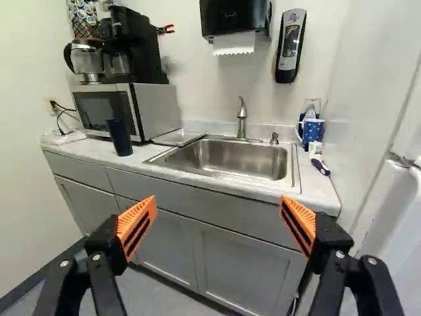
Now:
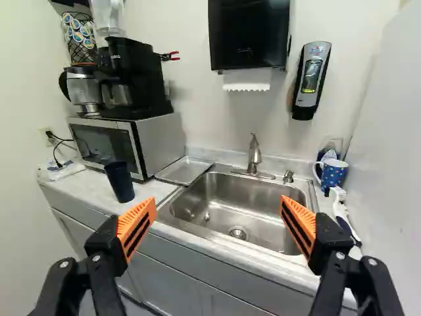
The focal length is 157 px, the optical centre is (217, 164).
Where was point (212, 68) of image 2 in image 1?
[203, 35]
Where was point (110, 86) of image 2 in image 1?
[110, 55]
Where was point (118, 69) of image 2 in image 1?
[119, 36]
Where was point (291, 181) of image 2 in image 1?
[277, 143]
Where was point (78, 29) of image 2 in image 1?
[82, 7]
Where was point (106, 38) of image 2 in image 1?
[109, 7]
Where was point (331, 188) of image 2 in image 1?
[310, 143]
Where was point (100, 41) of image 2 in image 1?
[102, 16]
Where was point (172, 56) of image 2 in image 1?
[168, 29]
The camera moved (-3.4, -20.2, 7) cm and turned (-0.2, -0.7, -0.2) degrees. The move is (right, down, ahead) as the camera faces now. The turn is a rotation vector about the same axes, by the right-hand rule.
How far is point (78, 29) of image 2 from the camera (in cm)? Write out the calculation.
In image 1: (82, 7)
Lens distortion: too large to triangulate
Depth by eye ≈ 78.3 cm
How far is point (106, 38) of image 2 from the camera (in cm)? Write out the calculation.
In image 1: (109, 7)
Lens distortion: too large to triangulate
Depth by eye ≈ 59.7 cm
